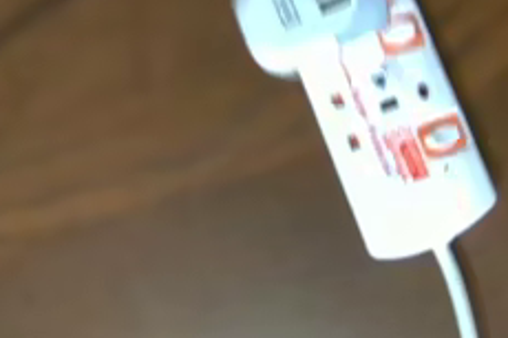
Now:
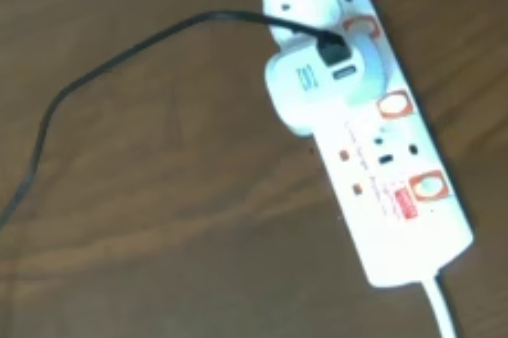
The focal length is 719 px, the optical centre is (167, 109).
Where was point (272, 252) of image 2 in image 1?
[257, 212]
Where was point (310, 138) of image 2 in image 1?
[296, 81]
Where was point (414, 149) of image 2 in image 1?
[424, 90]
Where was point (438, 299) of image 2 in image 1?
[452, 271]
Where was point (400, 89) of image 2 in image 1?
[408, 12]
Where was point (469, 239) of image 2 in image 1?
[491, 201]
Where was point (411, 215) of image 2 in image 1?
[420, 174]
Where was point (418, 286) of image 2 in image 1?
[429, 255]
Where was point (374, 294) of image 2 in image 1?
[378, 264]
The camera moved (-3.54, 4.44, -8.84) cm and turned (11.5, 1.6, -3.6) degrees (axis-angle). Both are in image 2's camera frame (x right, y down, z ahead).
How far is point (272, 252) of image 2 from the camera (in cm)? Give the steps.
In image 1: (257, 212)
Lens distortion: small
With the camera's turn undone = (257, 212) rotated by (-11.5, -1.6, 3.6) degrees = (229, 370)
Shift in y = 370 - 252 = 118 px
Pixels from centre = 370 - 109 = 261 px
Depth = (focal length · move down - pixels from centre · move ahead) / shift = (719 · 4.44 - 261 · (-8.84)) / 118 = (3192.36 - (-2307.24)) / 118 = 5499.6 / 118 = 46.6 cm
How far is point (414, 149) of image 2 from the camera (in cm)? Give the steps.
In image 1: (424, 90)
Lens distortion: small
With the camera's turn undone = (424, 90) rotated by (-11.5, -1.6, 3.6) degrees = (402, 251)
Shift in y = 251 - 149 = 102 px
Pixels from centre = 251 - 109 = 142 px
Depth = (focal length · move down - pixels from centre · move ahead) / shift = (719 · 4.44 - 142 · (-8.84)) / 102 = (3192.36 - (-1255.28)) / 102 = 4447.64 / 102 = 43.6 cm
